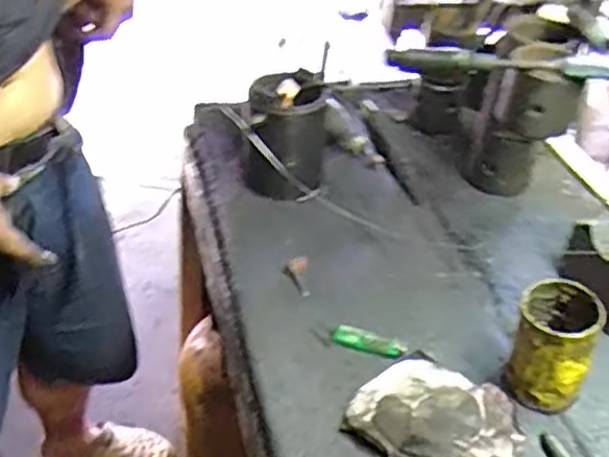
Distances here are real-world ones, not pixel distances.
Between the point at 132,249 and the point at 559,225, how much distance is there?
1.510 m

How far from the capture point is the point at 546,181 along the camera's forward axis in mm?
1032

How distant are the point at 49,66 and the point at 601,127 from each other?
6.466 feet

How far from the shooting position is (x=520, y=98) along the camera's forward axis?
0.842m

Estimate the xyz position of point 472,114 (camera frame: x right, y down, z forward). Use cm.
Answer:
(26.4, -17.9, 112.6)

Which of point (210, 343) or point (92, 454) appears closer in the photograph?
point (210, 343)

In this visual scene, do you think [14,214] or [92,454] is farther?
[92,454]

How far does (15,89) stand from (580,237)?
665 mm

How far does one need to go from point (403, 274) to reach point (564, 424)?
0.241 metres

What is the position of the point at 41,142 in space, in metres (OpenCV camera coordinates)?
(-0.316, -0.103, 0.854)

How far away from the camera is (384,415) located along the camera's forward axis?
0.697 m

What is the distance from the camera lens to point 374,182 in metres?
1.060

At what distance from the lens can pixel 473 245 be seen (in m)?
0.922

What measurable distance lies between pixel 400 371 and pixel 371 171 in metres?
0.397

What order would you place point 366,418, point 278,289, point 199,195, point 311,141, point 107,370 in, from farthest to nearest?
point 107,370 > point 199,195 > point 311,141 > point 278,289 > point 366,418

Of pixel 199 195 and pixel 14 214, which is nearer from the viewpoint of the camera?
pixel 14 214

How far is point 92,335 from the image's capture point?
3.542 ft

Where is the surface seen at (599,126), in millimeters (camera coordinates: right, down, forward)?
(957, -330, 2340)

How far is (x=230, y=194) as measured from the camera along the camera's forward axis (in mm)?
1038

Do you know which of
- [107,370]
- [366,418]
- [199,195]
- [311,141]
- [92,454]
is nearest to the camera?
[366,418]

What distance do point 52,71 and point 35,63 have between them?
34mm

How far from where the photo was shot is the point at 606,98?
232.7cm

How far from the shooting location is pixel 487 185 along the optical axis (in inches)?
40.47
